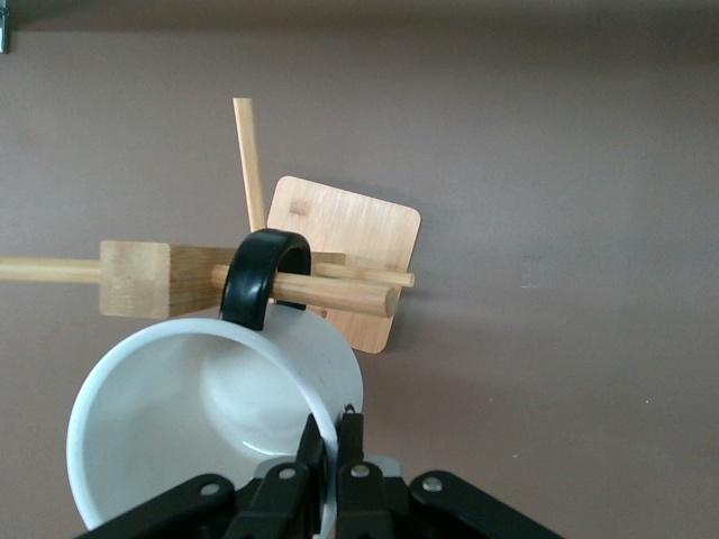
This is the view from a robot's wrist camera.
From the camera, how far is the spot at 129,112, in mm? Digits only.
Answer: 503
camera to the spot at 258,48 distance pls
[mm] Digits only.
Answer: 482
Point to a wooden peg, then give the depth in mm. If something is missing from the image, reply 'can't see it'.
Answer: 337,293, 142 millimeters
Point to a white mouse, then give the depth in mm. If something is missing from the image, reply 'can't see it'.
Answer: can't see it
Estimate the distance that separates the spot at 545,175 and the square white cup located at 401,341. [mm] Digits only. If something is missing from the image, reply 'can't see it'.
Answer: can't see it
